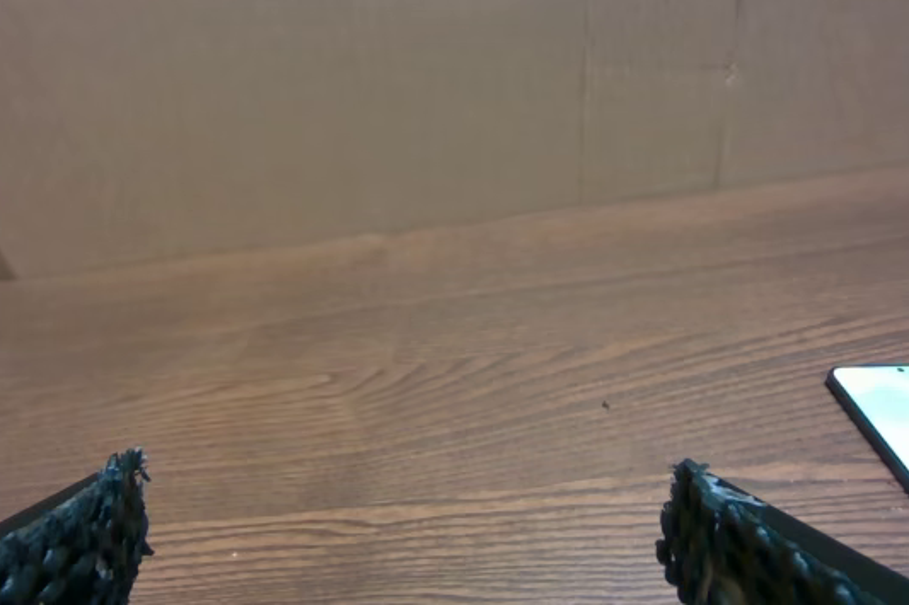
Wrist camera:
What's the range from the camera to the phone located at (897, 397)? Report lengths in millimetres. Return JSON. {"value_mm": 302}
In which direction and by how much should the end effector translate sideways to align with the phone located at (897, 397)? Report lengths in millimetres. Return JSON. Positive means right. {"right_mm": 268}
